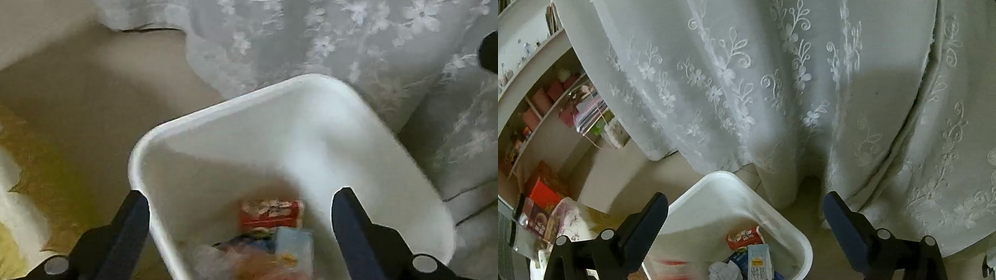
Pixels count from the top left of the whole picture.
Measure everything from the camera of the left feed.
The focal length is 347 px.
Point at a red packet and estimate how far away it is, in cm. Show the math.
Pixel: (268, 214)
Edges: (238, 218), (302, 212)
Size in pixels = sqrt((302 - 238)^2 + (218 - 212)^2) = 64 px
True size ≈ 8.7 cm
Distance from the camera = focal length * true size / size in pixels = 347 * 8.7 / 64 = 47.2 cm
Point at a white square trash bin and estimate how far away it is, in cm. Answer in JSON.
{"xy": [383, 143], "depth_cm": 30.6}
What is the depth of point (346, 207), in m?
0.10
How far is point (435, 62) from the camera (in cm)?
30.2
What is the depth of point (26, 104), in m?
0.59
